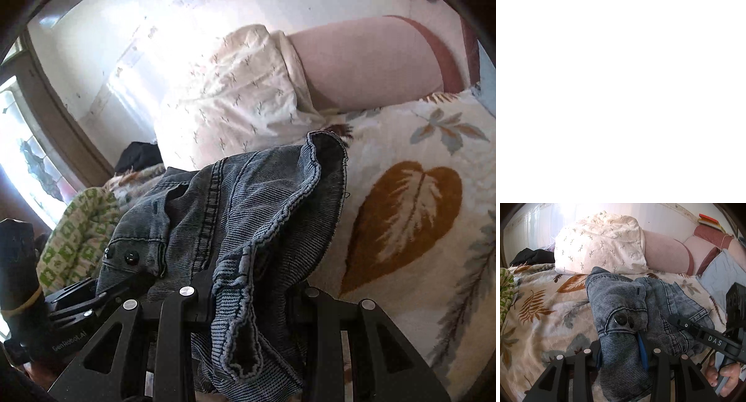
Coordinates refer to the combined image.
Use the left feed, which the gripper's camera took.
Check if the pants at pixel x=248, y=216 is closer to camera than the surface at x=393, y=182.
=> yes
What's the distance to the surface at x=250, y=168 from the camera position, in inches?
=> Maybe 5.8 in.
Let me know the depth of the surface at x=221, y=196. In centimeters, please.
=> 15.3 cm.
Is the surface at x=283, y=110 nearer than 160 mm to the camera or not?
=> no
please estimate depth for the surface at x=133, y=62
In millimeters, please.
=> Depth: 569 mm.
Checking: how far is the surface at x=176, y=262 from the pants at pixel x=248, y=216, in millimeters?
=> That's roughly 71 mm.
